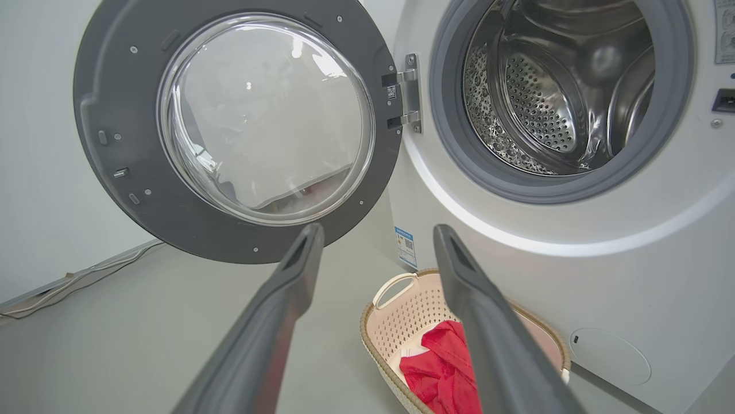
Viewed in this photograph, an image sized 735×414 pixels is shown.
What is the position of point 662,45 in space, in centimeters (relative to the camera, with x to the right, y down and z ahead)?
(28.6, -15.1, 25.0)

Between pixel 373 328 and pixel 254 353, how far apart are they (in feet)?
1.670

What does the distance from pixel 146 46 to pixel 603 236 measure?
628 mm

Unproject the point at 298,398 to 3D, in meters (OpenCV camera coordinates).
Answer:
(-0.125, 0.377, 0.543)

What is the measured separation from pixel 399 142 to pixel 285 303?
1.638 ft

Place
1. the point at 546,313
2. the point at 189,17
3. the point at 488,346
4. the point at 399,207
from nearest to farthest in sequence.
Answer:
the point at 488,346 < the point at 189,17 < the point at 546,313 < the point at 399,207

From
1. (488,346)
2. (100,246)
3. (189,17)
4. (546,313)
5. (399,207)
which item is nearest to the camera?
(488,346)

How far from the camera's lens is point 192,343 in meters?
0.710

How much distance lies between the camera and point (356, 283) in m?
0.803

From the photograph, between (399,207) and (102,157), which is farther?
(399,207)

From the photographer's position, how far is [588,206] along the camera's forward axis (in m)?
0.378

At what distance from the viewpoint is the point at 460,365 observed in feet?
1.428

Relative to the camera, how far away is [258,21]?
1.161 ft

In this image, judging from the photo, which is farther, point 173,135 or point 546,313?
point 546,313

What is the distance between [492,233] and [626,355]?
0.852 feet

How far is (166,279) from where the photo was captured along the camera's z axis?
0.975 metres

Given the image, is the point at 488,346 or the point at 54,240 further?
the point at 54,240

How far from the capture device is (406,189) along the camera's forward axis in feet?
2.120

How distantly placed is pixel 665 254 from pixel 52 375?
4.196ft

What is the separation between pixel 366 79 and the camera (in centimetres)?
45.0

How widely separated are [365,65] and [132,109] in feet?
1.049

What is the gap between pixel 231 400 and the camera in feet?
0.171

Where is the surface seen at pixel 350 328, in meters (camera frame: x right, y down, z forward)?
(-0.030, 0.293, 0.668)
